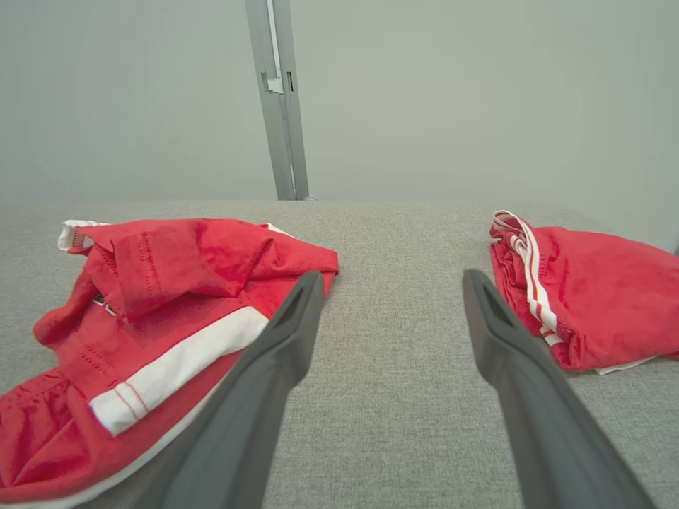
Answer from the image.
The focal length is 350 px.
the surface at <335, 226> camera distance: 40.5 centimetres
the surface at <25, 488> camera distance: 16.3 centimetres
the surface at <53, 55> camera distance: 72.0 centimetres
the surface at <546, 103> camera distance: 65.1 centimetres
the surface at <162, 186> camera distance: 84.3 centimetres
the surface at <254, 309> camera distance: 24.0 centimetres
